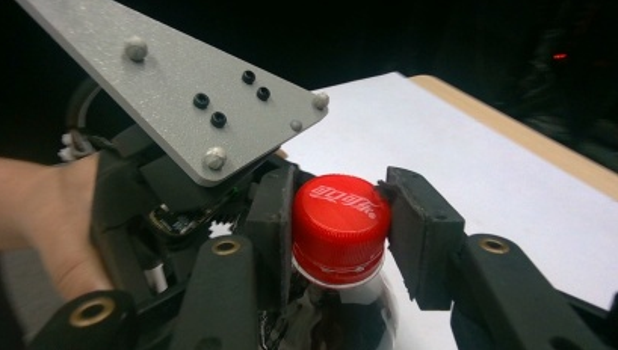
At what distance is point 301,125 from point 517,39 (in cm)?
159.9

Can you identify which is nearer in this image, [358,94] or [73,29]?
[73,29]

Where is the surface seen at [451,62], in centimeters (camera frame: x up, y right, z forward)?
(47.5, 59.9, 137.7)

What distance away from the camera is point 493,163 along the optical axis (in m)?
0.435

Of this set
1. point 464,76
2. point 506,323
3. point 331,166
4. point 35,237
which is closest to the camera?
point 506,323

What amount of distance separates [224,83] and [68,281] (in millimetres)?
97

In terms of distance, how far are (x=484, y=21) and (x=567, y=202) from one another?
1.181 meters

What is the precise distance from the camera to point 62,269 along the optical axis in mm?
125

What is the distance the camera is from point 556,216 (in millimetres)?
369

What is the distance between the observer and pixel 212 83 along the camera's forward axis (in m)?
0.094

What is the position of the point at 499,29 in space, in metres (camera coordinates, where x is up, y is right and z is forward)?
(0.589, 0.768, 1.311)

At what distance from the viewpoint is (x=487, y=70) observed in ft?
4.538

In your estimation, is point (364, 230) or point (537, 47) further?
point (537, 47)

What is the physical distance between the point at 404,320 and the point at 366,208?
22.2 centimetres

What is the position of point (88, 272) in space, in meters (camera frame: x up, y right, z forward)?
(-0.036, -0.082, 0.122)

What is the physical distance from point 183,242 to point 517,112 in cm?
177.8

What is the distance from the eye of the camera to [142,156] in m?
0.117

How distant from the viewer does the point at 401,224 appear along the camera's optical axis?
3.41 inches

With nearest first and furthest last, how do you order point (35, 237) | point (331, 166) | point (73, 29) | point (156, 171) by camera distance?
point (73, 29), point (156, 171), point (35, 237), point (331, 166)

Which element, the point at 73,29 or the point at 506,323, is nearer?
the point at 506,323

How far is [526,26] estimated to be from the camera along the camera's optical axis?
1.316 m

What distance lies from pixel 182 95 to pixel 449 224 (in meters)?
0.074

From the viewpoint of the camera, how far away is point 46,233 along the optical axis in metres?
0.135
